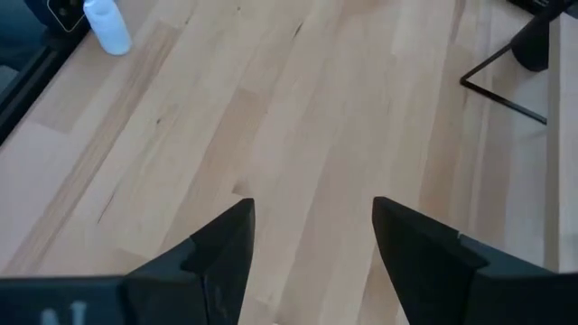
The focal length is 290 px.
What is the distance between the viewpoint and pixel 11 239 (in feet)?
0.932

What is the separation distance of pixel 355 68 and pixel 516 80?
1.016ft

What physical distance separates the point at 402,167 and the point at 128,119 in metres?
0.356

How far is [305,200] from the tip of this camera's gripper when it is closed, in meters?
0.254

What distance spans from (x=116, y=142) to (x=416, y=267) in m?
0.345

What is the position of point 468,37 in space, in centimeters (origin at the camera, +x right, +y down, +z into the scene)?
(31.7, -21.7, 51.2)

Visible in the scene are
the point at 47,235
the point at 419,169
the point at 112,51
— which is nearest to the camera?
the point at 47,235

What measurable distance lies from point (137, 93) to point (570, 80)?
0.487 meters

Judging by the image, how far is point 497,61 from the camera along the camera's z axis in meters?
0.512

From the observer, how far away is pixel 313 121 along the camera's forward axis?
1.293ft

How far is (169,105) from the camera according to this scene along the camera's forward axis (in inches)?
13.98

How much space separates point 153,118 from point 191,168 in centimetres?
7.6

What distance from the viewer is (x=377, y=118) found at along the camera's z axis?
420 millimetres

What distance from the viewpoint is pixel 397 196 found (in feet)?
1.285

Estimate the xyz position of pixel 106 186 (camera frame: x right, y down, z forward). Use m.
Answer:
(-0.199, 0.029, 0.315)

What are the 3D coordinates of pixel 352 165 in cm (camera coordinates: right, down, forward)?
(8.4, 0.8, 38.9)

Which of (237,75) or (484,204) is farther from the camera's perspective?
(484,204)

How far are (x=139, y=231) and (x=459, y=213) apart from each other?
0.409 meters

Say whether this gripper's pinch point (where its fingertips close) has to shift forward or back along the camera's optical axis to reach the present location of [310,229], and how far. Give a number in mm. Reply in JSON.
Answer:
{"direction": "forward", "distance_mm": 243}

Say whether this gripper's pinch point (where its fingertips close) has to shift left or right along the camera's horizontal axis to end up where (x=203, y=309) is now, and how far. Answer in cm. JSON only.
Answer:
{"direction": "left", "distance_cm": 2.8}

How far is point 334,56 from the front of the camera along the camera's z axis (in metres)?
0.433

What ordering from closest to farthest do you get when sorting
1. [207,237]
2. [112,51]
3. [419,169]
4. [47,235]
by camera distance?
1. [207,237]
2. [47,235]
3. [112,51]
4. [419,169]

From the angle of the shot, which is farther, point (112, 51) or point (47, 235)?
point (112, 51)

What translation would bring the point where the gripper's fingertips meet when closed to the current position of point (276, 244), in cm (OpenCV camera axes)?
(-2.5, 7.9, 23.0)

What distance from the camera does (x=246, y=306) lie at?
31.4 centimetres

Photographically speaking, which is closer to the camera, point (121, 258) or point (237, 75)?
point (121, 258)

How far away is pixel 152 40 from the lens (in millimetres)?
373
